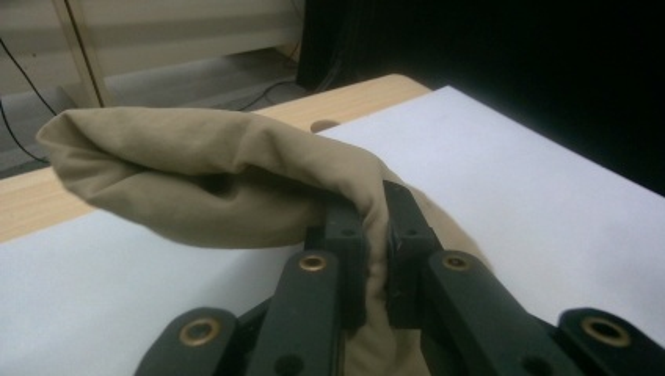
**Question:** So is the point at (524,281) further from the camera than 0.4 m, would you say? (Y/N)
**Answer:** N

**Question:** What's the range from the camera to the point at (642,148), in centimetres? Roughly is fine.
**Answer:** 77 cm

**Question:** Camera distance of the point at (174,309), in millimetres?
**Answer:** 223 mm

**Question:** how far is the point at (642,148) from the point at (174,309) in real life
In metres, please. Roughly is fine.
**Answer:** 0.99 m

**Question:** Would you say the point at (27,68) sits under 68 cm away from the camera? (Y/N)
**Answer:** N

